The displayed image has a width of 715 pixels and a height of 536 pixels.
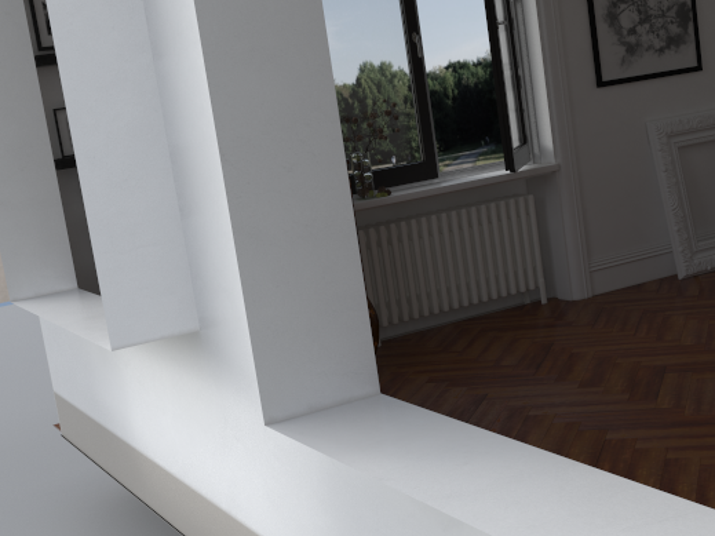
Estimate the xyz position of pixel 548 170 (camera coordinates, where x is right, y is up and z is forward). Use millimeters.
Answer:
(1218, 622, 7747)

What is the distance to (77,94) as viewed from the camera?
3786 millimetres

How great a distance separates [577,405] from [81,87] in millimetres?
2847

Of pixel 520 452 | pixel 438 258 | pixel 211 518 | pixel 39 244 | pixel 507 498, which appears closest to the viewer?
pixel 507 498

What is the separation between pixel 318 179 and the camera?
2.76 m

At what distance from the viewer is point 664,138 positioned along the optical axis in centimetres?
809

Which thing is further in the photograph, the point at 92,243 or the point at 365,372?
the point at 92,243

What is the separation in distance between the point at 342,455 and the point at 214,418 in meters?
1.70

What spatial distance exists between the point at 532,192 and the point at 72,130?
4.81 metres

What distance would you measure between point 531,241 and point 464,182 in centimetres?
78

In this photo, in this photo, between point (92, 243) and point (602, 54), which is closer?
point (92, 243)

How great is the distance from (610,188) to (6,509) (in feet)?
13.9

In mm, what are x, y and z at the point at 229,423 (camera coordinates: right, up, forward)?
(-412, -502, 3939)

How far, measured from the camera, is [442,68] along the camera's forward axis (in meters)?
11.2

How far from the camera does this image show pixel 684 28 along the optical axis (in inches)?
322

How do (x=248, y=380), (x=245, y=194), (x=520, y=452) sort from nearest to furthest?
(x=520, y=452) < (x=245, y=194) < (x=248, y=380)

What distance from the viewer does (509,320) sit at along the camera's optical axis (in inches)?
301

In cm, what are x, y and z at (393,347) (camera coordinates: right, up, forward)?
(22, -48, 736)

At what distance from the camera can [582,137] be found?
7.88m

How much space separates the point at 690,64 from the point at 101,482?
15.4ft

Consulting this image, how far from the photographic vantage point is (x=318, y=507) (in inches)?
133

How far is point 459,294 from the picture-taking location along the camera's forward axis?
774 centimetres

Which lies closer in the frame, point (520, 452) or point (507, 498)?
point (507, 498)
